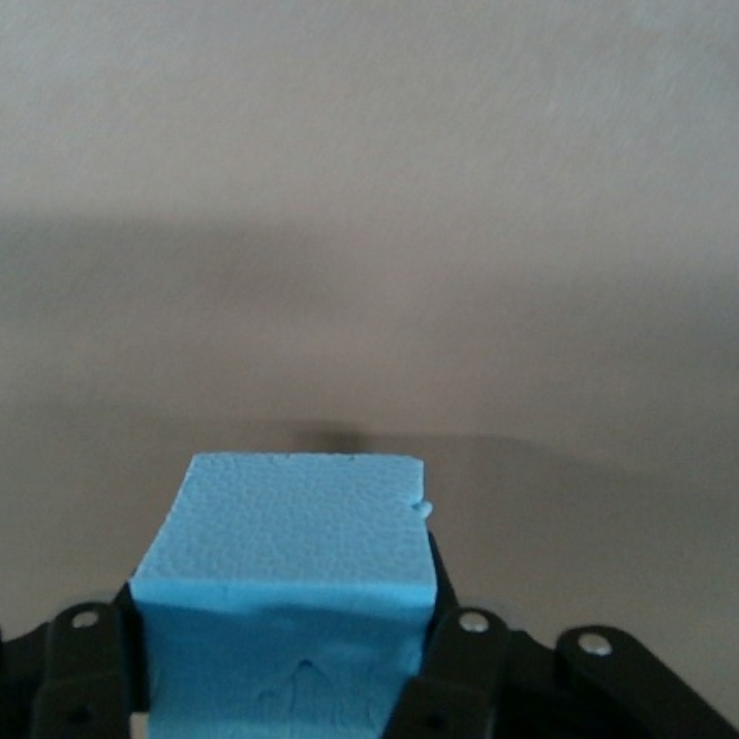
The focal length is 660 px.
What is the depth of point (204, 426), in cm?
20.2
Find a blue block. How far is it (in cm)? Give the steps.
Location: (284, 586)
Opposite edges: (134, 596), (434, 596)
Size in pixels = 434 - 134 = 300 px
True size: about 5.6 cm
Distance = focal length * true size / size in pixels = 660 * 5.6 / 300 = 12.3 cm
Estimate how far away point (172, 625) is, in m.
0.12
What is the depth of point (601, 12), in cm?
16.8
